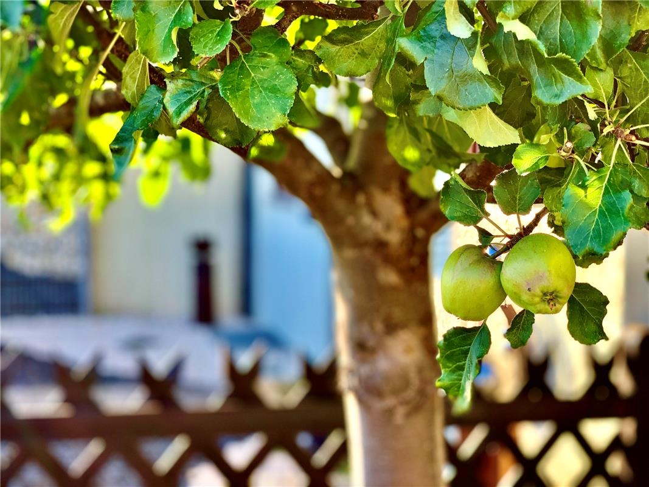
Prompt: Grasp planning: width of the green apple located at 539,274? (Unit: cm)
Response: 7.0 centimeters or so.

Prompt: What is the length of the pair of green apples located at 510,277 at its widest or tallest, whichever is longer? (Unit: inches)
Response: Somewhere around 4.6 inches.

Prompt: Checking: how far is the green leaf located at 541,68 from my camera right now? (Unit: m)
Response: About 0.896 meters from the camera.

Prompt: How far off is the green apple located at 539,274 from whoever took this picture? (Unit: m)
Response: Roughly 0.938 meters from the viewpoint.

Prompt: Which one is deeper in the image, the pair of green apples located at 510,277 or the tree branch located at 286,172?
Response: The more distant is the tree branch.

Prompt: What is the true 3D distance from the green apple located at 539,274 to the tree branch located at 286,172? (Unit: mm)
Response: ~718 millimeters

